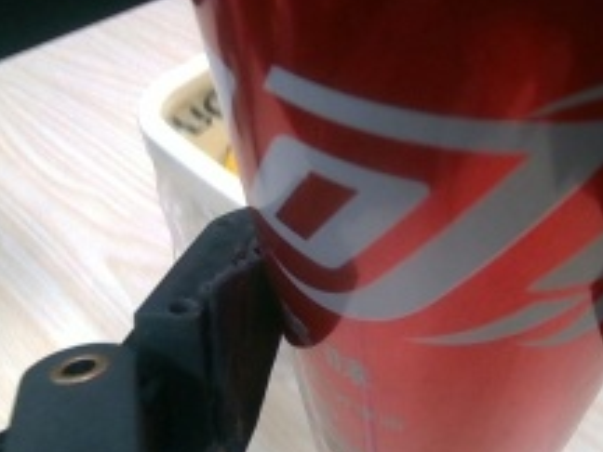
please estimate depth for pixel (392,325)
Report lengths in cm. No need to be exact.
Somewhere near 6 cm.

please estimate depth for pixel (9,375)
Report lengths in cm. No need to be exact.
Somewhere near 35 cm.

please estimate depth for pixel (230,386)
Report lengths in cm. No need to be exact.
Somewhere near 8 cm.

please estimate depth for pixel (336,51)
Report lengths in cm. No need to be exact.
Somewhere near 4 cm.

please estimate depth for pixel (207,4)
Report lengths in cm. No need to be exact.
Somewhere near 5 cm.

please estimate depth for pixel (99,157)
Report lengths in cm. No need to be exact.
Somewhere near 47 cm.

